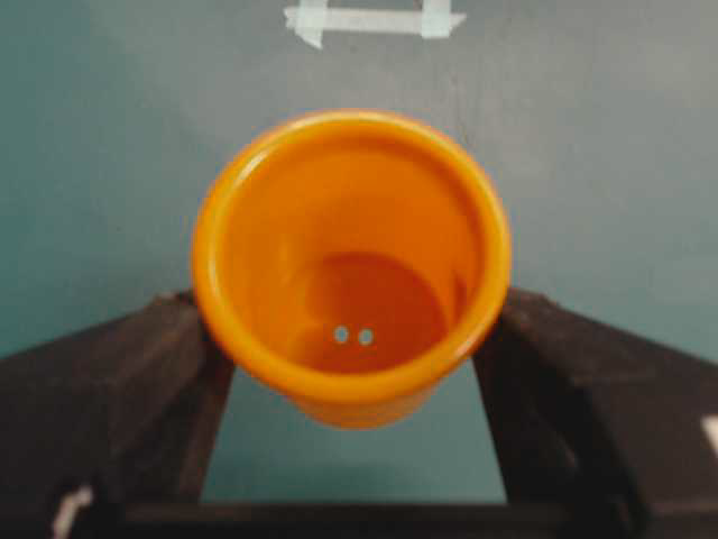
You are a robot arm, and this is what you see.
Q1. Estimate depth: the cup near 350,266. (in cm) Round it. Leave out the unit.
A1. 16

Q2. When you look at this photo, can you tell me which of the two, the point at 496,510 or the point at 508,177, is positioned farther away from the camera that took it?
A2. point at 508,177

Q3. Out of the point at 650,60 and the point at 344,348, which one is the farther away?
A3. point at 650,60

Q4. Between the point at 468,116 and the point at 367,432, which is further from where the shot was taken?
A4. point at 468,116

Q5. I'd like to know the distance between the point at 650,60 and the cup near 350,266. (in cm) Round it. Leave out the unit.
A5. 18

